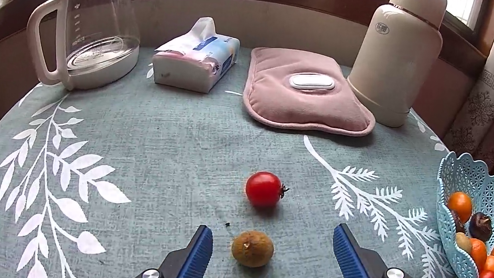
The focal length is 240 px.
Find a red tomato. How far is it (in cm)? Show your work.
Position in the image: (265, 188)
Opposite edges: (250, 202), (277, 176)
Size in pixels = √((277 - 250)² + (202 - 176)²) = 37 px
Physical size ≈ 2.9 cm
Distance = focal length × physical size / size in pixels = 240 × 2.9 / 37 = 18.8 cm
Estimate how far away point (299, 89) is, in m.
0.29
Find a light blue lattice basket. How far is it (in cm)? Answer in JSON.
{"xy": [466, 175], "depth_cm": 24.1}
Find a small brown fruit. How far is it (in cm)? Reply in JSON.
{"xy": [252, 247], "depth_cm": 14.5}
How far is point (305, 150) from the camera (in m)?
0.25
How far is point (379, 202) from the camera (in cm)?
22.0
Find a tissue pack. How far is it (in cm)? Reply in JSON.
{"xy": [195, 59], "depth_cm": 26.7}
